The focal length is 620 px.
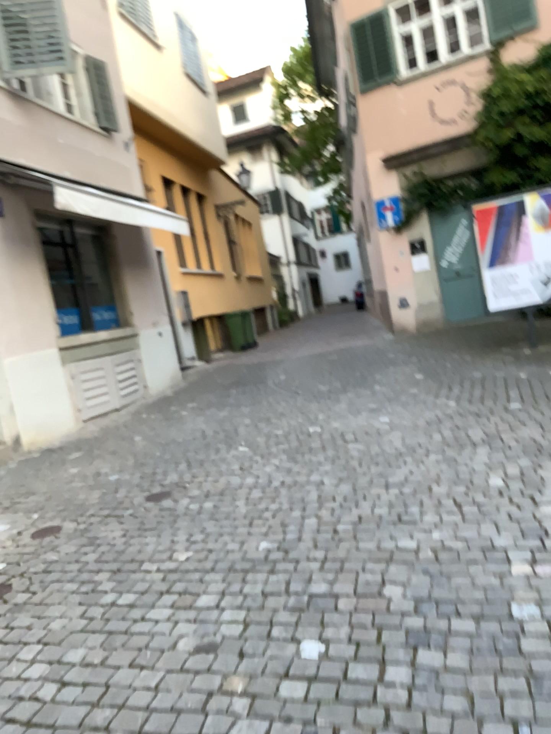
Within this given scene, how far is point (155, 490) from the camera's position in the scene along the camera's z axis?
4.45 metres

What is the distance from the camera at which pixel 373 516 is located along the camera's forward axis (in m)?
3.46

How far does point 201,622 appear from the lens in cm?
258

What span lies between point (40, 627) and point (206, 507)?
1383mm

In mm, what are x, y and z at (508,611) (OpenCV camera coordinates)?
(911, 982, 2412)

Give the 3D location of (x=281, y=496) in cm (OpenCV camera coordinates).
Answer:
(5, 89, 399)

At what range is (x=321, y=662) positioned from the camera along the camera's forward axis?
2.21 metres

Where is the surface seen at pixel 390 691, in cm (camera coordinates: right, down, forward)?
(38, 108, 202)

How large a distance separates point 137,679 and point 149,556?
1.09 meters

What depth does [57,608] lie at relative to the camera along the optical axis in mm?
2896

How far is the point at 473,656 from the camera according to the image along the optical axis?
7.05ft

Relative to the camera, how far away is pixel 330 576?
9.29 ft

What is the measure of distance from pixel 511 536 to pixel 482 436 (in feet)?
5.37

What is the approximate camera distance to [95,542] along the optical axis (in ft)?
12.0

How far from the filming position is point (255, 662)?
88.7 inches
